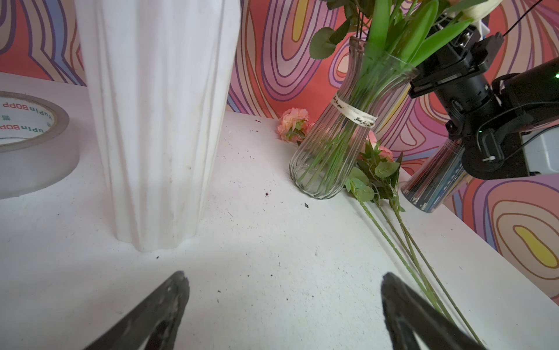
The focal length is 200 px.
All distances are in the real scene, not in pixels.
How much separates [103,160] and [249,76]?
1.316 feet

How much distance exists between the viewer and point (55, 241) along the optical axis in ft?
0.532

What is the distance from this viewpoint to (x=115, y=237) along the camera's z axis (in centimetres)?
18.1

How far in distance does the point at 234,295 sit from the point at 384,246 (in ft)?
0.830

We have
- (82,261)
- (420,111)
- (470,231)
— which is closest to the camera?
(82,261)

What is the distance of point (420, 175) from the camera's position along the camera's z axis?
46.4cm

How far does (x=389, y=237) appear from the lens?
34.4 centimetres

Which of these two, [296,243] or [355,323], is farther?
[296,243]

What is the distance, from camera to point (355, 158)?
1.017 ft

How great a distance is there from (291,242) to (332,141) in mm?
147

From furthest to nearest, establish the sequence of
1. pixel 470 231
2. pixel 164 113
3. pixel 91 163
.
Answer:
pixel 470 231 → pixel 91 163 → pixel 164 113

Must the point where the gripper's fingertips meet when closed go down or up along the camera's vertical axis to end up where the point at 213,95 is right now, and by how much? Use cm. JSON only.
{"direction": "up", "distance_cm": 9.6}

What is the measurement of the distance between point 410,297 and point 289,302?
15.2 cm

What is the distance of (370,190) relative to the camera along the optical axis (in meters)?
0.385

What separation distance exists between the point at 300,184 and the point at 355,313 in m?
0.179

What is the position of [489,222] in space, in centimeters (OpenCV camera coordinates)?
(56.5, 12.7, 52.7)

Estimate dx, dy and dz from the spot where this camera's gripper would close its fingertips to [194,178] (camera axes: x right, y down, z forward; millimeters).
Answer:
(-67, -46, 57)

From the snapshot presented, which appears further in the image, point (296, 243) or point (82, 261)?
point (296, 243)

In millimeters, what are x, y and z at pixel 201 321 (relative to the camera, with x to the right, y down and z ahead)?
(-65, 115, 161)

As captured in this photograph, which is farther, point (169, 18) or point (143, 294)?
point (143, 294)

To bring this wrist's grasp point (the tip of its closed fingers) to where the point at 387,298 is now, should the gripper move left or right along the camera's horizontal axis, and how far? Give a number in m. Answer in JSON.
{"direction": "right", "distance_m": 0.046}

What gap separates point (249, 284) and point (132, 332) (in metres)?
0.143

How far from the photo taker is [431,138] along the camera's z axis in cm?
63.5

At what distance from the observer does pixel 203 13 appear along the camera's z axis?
9.3cm

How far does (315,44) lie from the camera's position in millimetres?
283

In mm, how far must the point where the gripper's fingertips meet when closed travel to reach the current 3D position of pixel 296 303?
131

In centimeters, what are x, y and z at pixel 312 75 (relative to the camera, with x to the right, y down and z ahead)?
(8.8, -25.0, 54.1)
